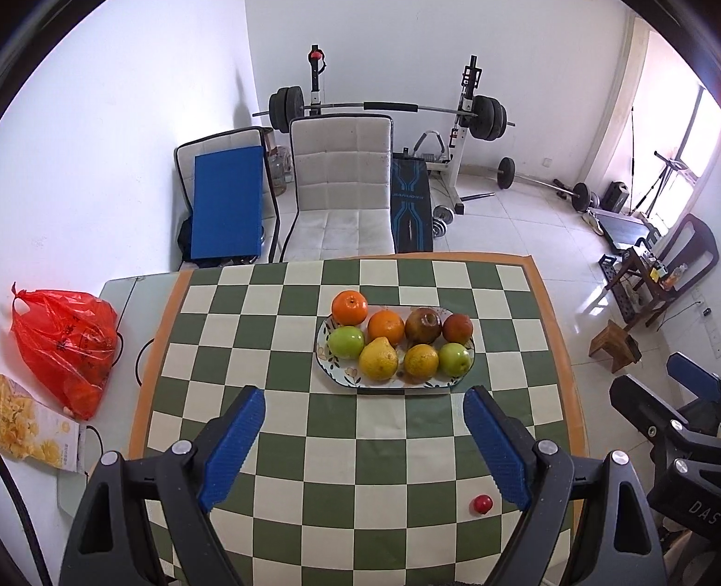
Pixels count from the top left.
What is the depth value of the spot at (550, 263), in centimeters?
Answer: 165.2 cm
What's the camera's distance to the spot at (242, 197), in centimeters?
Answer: 97.6 cm
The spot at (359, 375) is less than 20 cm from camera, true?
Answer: no
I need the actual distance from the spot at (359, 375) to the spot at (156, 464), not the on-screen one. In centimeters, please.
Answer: 41.9 cm
